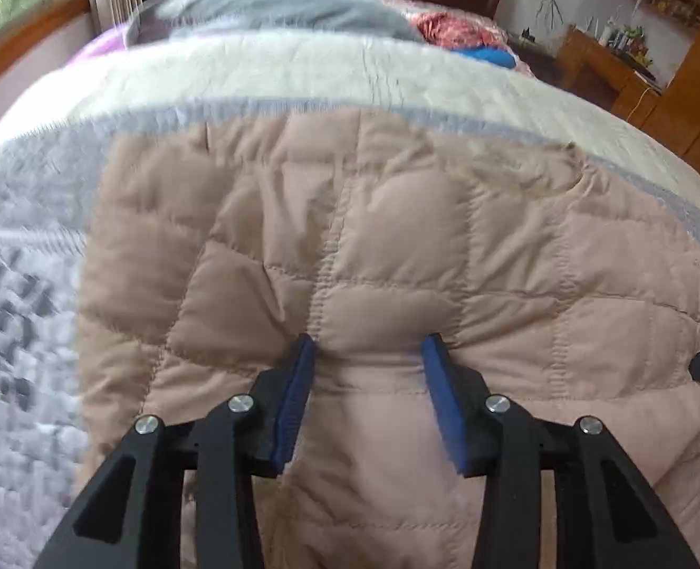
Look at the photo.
**Question:** Camera-wise, the point at column 526, row 324 or the point at column 524, row 168, which is closer? Reply in plain English.
**Answer:** Pretty sure it's the point at column 526, row 324.

**Question:** Report the depth value at the point at column 391, row 450. (Unit: millimeters) Reply in plain English.
**Answer:** 106 mm or so.

**Question:** How far does the point at column 408, row 58 lie from the point of view of this shot? (Unit: millimeters) Reply in plain English.
**Answer:** Approximately 318 mm.

**Question:** Next, the distance between the point at column 545, row 359 and the point at column 348, row 335. (Unit: millimeters) Reply in plain English.
**Answer:** Roughly 91 mm in a straight line.

**Question:** Please tell me whether the point at column 143, row 106 or the point at column 545, row 359 is farther from the camera. Reply in plain English.
**Answer:** The point at column 143, row 106 is further away.

